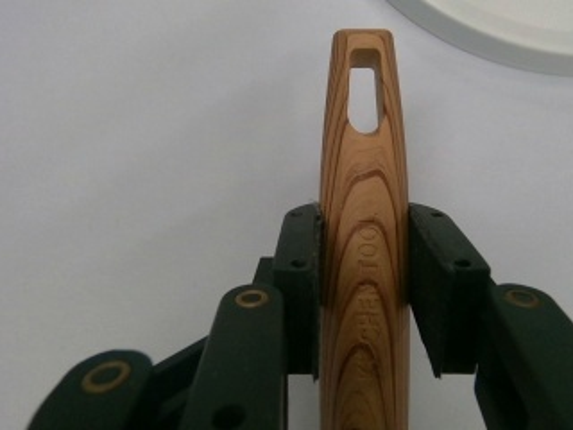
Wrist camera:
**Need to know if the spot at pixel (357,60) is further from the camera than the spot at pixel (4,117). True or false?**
False.

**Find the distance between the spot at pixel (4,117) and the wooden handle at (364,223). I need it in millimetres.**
Approximately 148 millimetres.

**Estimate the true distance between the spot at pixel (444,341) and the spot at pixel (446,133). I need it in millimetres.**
Approximately 94 millimetres.

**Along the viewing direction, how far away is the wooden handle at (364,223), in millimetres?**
Approximately 91 millimetres.

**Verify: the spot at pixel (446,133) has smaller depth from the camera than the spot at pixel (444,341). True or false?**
False.

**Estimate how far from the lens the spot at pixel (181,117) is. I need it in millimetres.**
Approximately 153 millimetres.

